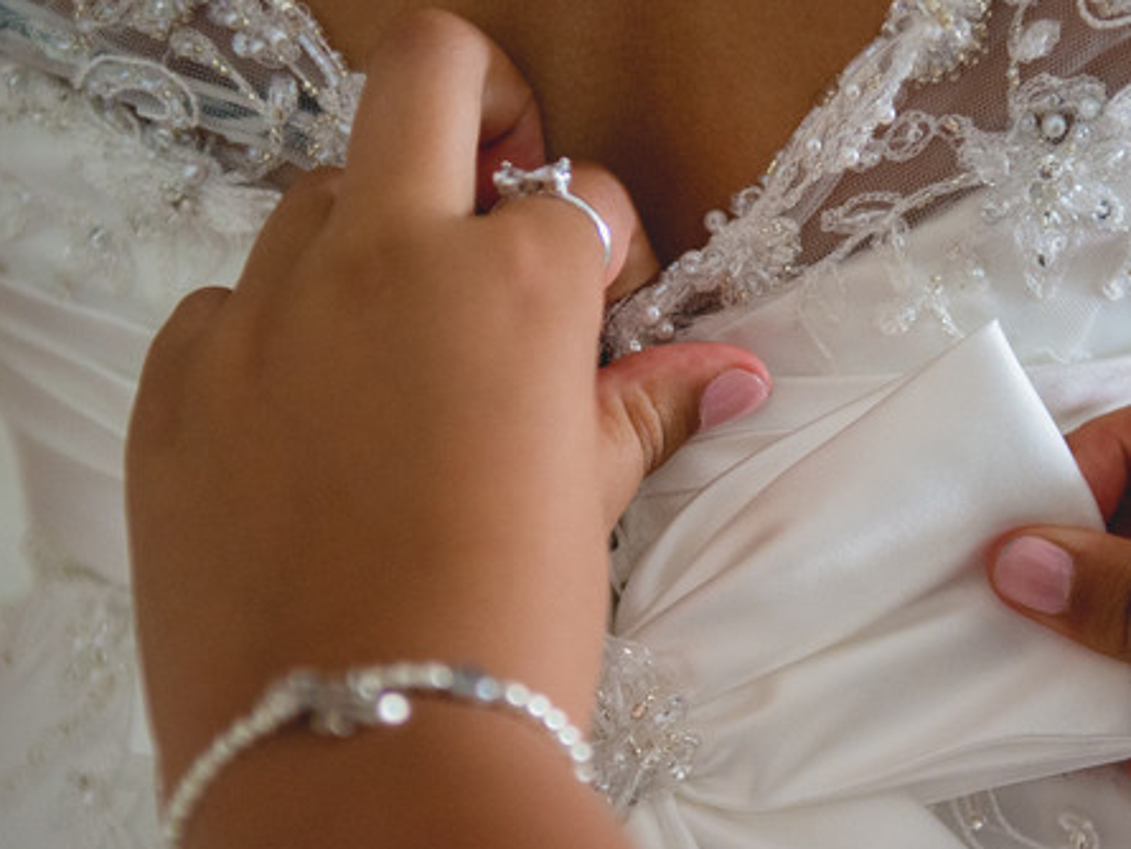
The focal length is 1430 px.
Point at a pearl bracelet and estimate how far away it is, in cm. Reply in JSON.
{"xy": [354, 715], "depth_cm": 21.6}
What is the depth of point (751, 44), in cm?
28.0
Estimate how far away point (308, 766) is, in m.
0.218
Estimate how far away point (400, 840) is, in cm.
20.9
